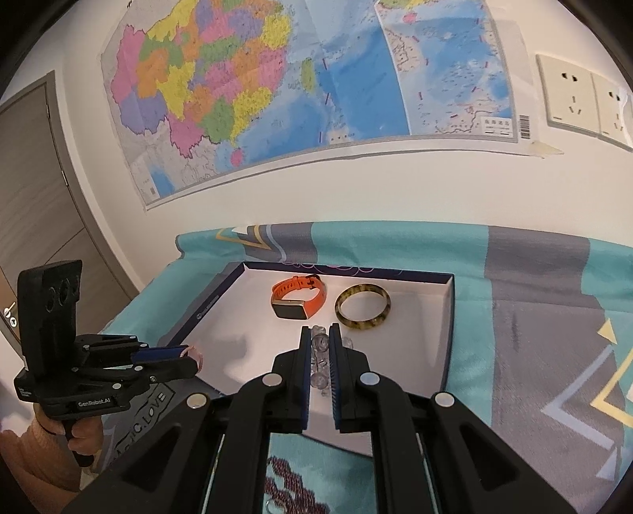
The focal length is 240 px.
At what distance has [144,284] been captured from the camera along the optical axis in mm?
1204

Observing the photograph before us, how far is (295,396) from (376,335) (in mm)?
172

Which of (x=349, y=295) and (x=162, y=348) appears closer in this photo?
(x=162, y=348)

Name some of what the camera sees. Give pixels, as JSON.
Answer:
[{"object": "clear crystal bracelet", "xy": [319, 356]}, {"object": "dark-red bead necklace", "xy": [288, 488]}, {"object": "orange smartwatch", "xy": [299, 297]}, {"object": "shallow dark-blue tray", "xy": [449, 316]}, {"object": "tortoiseshell bangle", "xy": [363, 306]}]

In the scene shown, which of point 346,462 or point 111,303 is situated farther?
point 111,303

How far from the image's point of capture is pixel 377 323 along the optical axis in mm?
238

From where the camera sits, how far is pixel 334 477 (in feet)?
0.44

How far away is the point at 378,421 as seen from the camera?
6.1 cm

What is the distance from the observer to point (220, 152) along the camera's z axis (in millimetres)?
369

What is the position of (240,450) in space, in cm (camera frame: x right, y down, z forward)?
(-2.0, 4.5, 4.8)

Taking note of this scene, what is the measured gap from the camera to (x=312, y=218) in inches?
14.90

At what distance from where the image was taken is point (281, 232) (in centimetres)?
40.0

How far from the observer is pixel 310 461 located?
0.488 feet

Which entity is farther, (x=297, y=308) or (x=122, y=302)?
(x=122, y=302)

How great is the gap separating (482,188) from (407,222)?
11.2cm

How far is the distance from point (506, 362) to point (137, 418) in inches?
16.26

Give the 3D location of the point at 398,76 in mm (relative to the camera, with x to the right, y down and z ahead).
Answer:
(90, -221, 193)

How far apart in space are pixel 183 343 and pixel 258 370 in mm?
120
